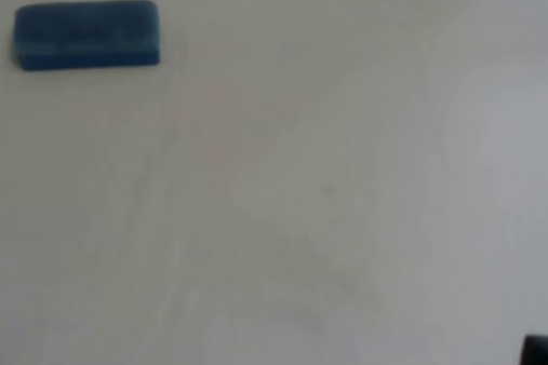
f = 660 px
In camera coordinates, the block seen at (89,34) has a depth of 51.2 cm.
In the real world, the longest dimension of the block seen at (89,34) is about 11.0 cm.
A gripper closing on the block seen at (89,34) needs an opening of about 5.2 cm.
